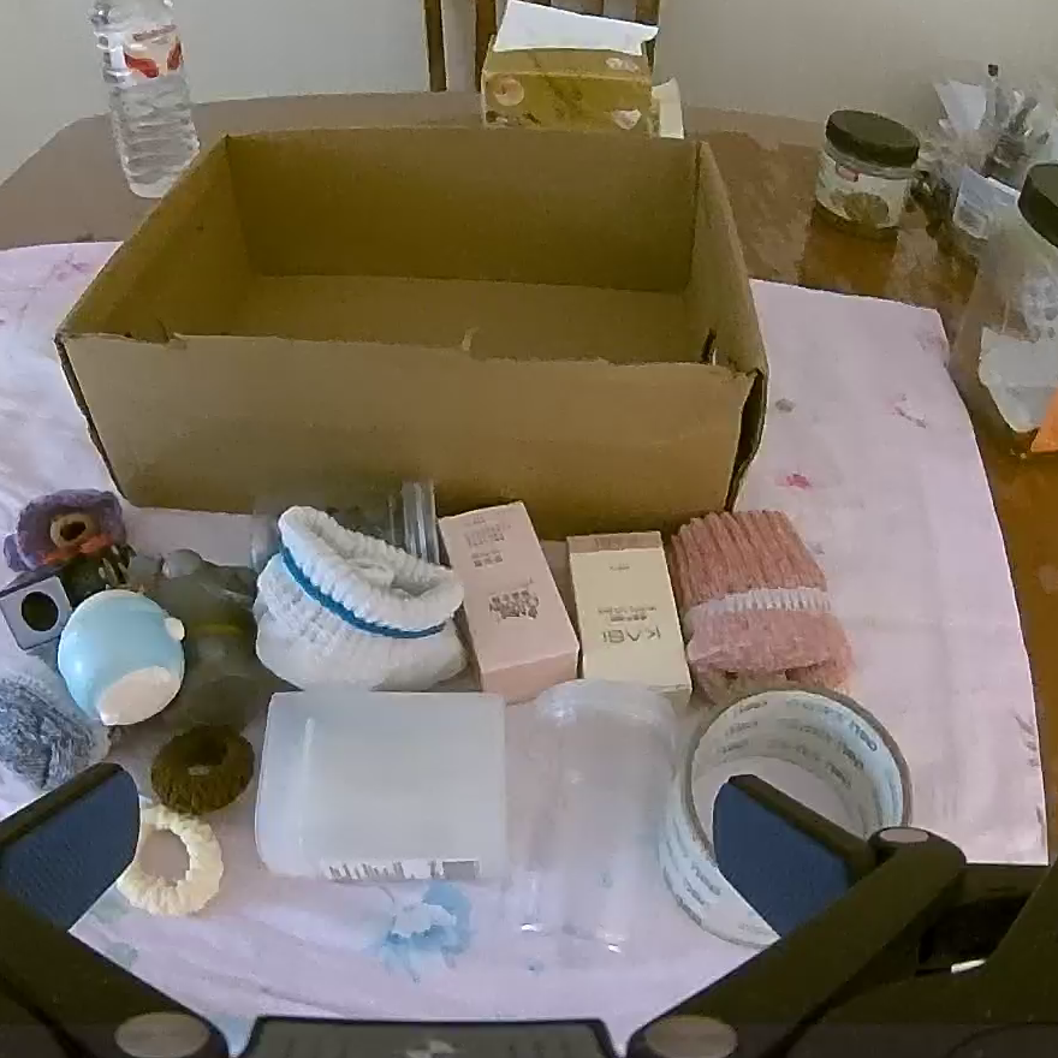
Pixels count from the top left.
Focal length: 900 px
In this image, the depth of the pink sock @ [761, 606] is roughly 33.7 centimeters.
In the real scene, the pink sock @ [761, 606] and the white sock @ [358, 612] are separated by 15.9 centimeters, point to point.
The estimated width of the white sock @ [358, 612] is 7.5 centimeters.
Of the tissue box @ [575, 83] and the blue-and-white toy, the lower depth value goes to the blue-and-white toy.
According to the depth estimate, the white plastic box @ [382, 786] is 29.9 centimeters from the camera.
